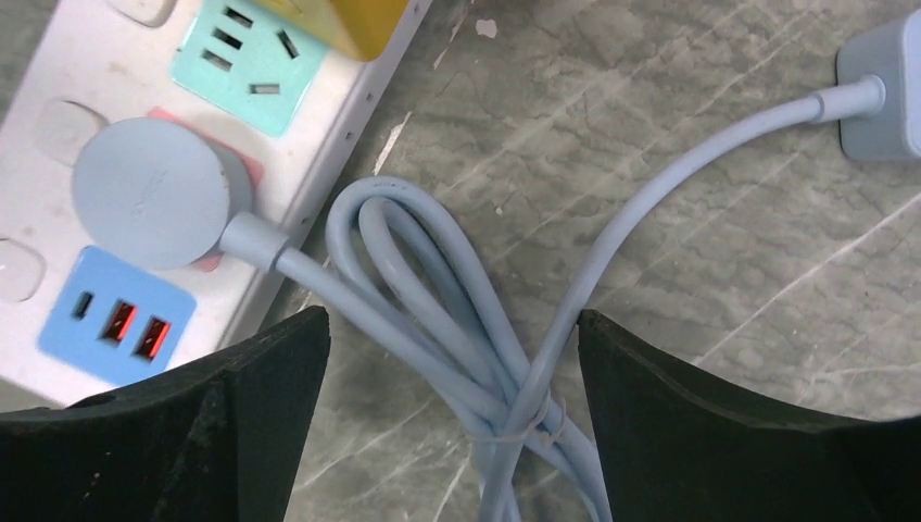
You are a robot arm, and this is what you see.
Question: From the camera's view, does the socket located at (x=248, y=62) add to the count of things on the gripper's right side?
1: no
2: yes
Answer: 1: no

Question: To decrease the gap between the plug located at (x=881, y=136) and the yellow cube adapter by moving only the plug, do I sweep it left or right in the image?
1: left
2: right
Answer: 1: left

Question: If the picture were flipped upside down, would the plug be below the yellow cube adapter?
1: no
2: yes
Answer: 1: no

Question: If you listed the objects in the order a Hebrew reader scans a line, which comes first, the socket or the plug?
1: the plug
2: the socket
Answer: 1: the plug

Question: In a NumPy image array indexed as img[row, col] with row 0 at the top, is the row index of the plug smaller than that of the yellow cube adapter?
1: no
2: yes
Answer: 1: no

